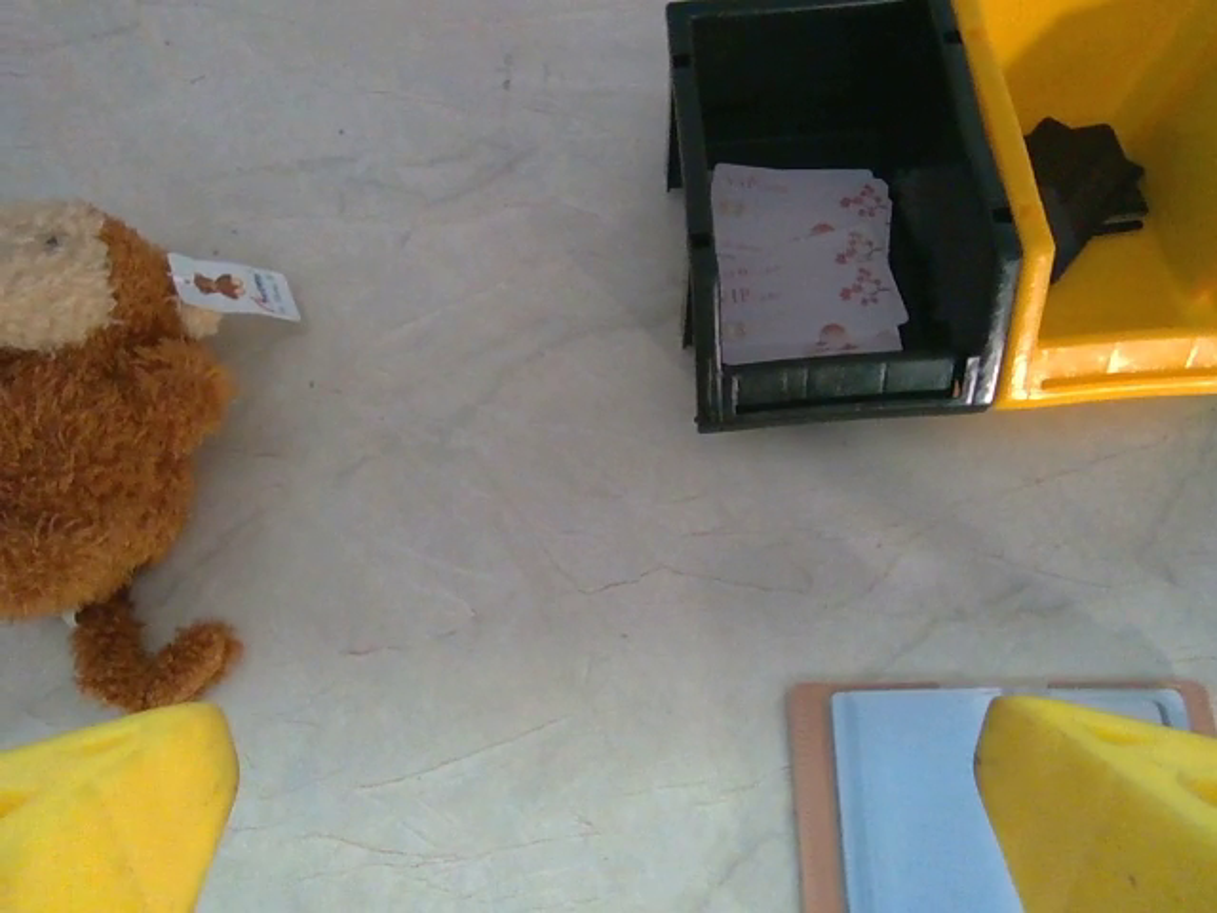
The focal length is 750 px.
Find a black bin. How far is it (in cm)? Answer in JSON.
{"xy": [830, 84], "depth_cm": 34.6}
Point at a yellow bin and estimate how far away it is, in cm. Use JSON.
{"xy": [1138, 71], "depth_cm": 34.2}
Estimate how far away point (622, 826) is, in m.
0.285
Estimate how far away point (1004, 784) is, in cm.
8.8
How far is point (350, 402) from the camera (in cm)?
35.4
